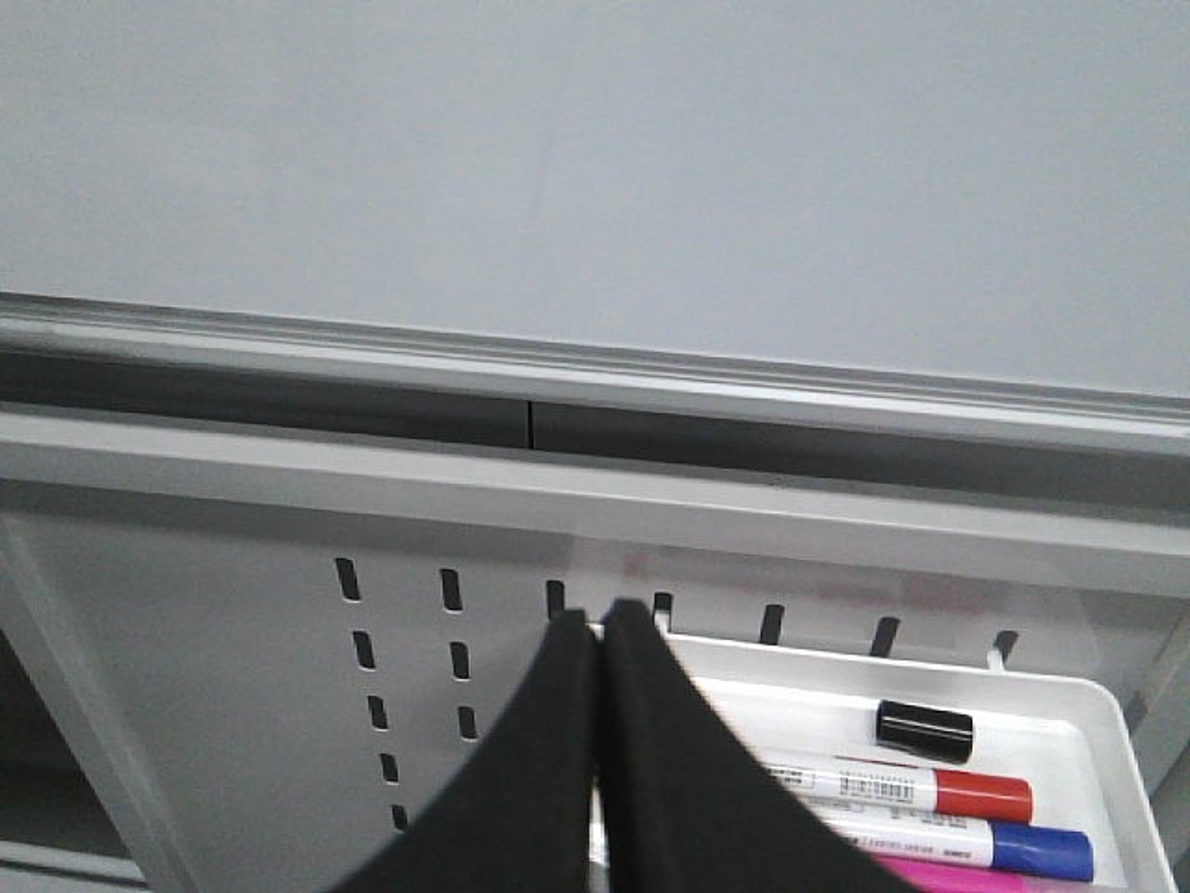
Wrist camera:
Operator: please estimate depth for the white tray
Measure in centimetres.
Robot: 34.6
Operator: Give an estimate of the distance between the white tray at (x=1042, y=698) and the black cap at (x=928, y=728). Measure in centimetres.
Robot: 4.7
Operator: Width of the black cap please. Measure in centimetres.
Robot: 1.7
